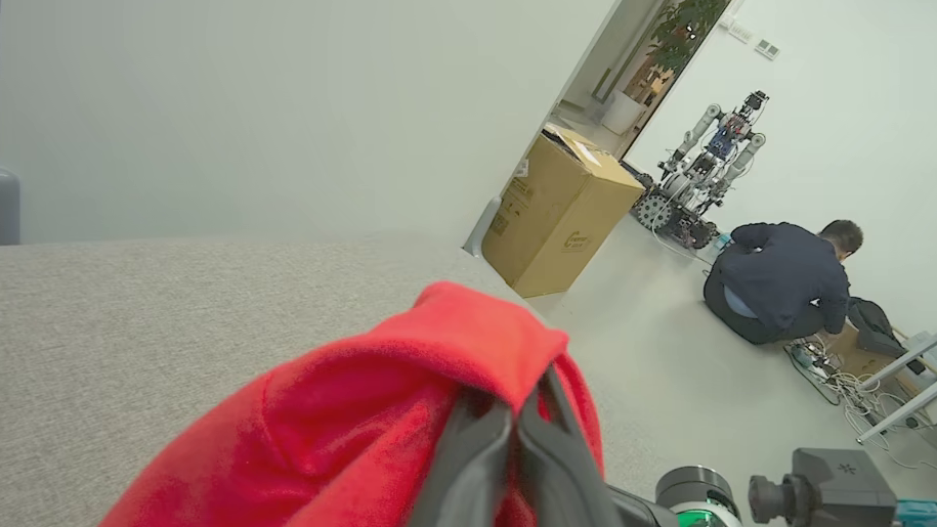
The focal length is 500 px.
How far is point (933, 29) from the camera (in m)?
2.343
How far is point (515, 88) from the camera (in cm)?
93.5
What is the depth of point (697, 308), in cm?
219.6
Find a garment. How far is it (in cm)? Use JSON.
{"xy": [784, 273], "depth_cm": 201.2}
